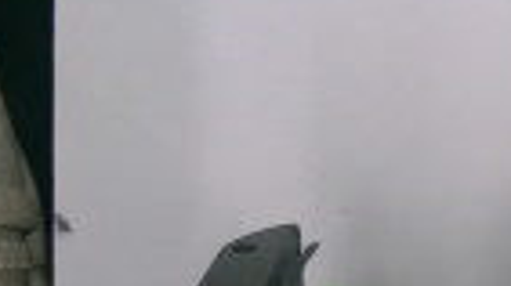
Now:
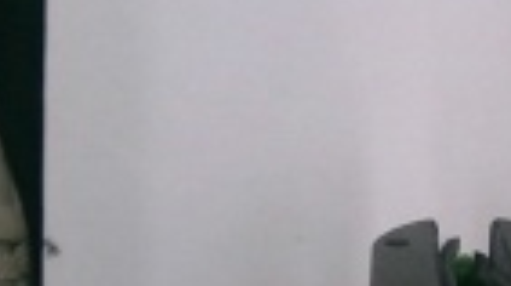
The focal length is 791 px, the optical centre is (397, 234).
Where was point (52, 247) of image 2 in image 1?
[63, 225]
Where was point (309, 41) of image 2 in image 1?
out of view
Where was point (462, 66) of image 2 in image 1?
out of view
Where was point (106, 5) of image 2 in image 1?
out of view
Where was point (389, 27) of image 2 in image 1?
out of view
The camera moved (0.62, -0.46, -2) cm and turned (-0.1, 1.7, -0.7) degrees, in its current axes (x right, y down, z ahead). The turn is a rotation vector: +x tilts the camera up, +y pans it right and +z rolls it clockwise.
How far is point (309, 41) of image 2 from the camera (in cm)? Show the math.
Same point in image 1: out of view, so can't triangulate
Estimated depth ≈ 15.5 cm
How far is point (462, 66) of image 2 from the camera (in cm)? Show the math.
Same point in image 1: out of view, so can't triangulate
Estimated depth ≈ 15.4 cm
